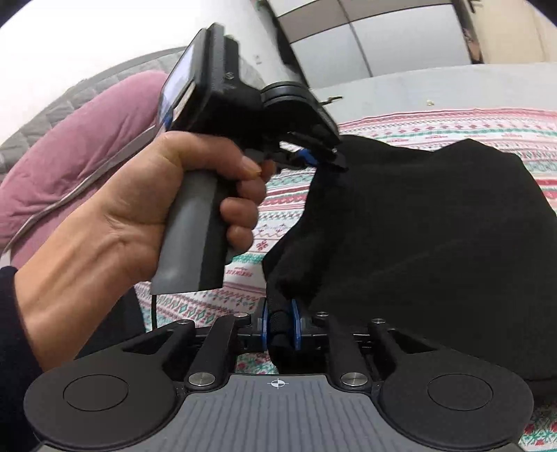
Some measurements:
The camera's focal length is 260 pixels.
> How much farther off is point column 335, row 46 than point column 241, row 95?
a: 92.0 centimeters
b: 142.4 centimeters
b
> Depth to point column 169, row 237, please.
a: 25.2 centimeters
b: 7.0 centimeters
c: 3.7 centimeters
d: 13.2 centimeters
d
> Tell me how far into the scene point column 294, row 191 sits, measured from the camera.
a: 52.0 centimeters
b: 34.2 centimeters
b
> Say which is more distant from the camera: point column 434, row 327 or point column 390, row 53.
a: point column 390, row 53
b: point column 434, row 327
a
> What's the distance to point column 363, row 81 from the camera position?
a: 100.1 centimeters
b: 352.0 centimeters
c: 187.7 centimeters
a
